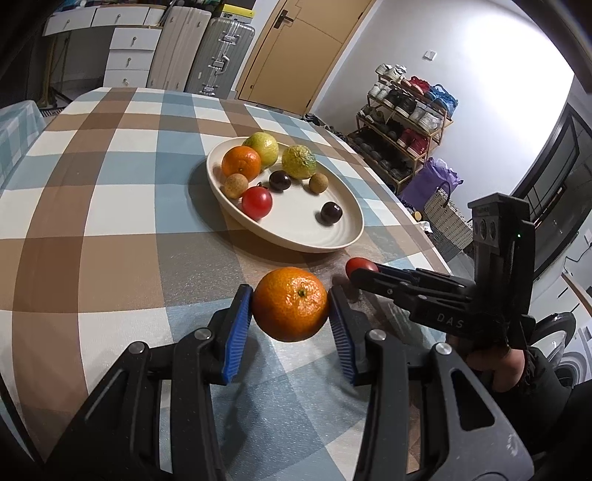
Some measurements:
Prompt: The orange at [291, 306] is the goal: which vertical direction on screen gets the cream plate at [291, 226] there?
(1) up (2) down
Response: 2

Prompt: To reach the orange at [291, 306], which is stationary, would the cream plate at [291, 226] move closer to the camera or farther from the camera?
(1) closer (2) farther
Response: 1

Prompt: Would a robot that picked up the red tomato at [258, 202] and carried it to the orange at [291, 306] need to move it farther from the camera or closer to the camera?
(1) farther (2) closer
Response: 2

